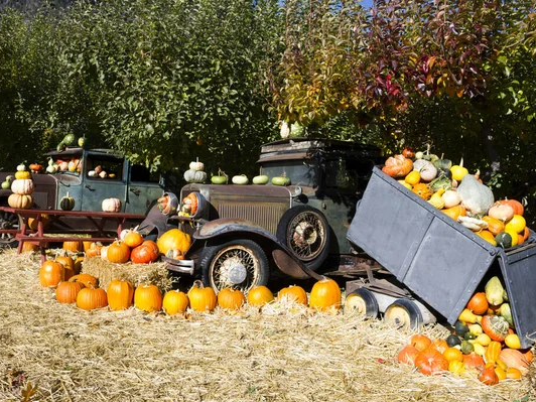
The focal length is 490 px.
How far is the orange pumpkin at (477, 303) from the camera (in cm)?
432.0
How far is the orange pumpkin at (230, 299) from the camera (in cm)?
562.5
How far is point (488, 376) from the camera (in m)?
3.77
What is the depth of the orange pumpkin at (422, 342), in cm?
433.6
